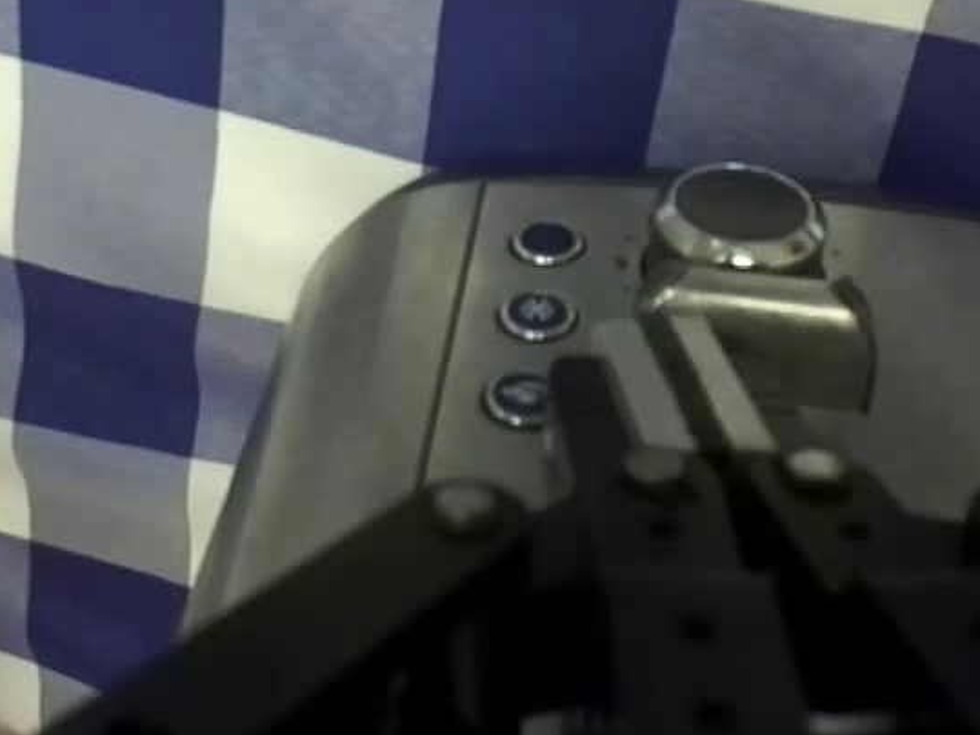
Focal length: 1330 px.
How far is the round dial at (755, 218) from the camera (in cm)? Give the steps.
True size ~ 2.3 cm
Endpoints: (653, 218), (822, 218)
Size in pixels = 822 - 653 = 169 px
Depth = focal length * true size / size in pixels = 1330 * 2.3 / 169 = 18.1 cm
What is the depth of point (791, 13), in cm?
23.6
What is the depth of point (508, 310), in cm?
19.2
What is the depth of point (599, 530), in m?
0.12
